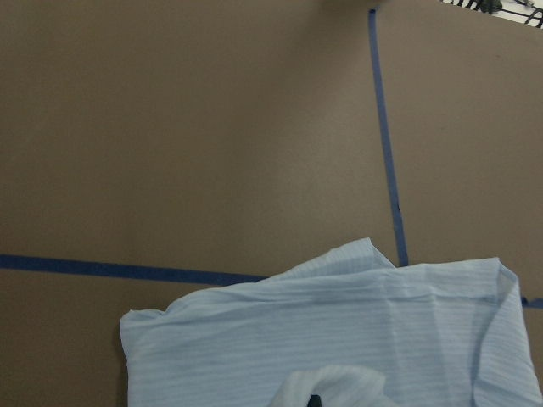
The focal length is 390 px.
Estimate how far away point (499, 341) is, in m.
0.325
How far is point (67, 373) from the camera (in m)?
0.251
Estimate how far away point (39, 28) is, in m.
0.353
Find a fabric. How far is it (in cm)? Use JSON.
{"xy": [436, 330], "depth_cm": 31.1}
